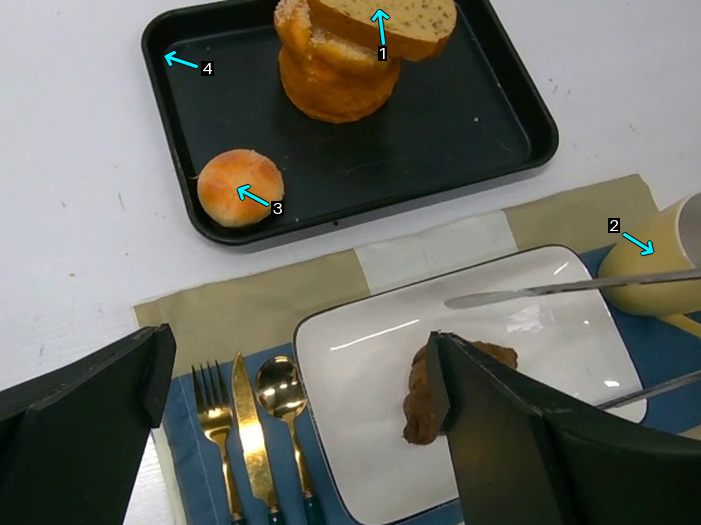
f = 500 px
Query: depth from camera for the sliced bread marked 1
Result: About 0.360 m.
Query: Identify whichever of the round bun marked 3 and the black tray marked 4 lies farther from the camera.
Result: The black tray is deeper.
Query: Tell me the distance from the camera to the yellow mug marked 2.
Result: It's about 0.359 m away.
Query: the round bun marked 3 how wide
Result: Maybe 0.066 m.
